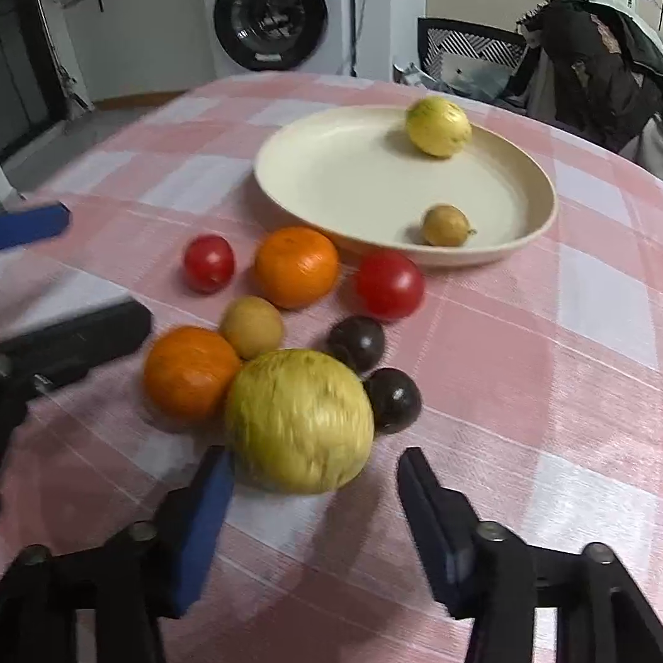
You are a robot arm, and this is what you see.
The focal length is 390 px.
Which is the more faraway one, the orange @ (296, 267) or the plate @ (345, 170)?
The plate.
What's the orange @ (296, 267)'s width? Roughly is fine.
4 cm.
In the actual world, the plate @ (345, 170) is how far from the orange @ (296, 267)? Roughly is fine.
13 cm.
